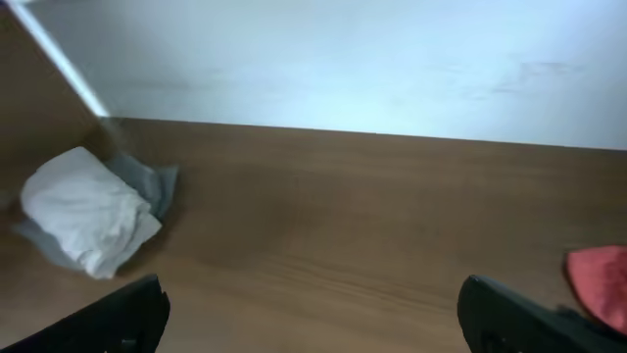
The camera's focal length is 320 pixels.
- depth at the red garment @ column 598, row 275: 49 centimeters
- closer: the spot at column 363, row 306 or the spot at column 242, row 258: the spot at column 363, row 306
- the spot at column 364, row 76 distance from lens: 70 centimeters
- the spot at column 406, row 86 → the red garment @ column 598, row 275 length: 47 centimeters
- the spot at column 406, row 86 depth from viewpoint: 69 centimeters
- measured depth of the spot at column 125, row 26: 78 centimeters
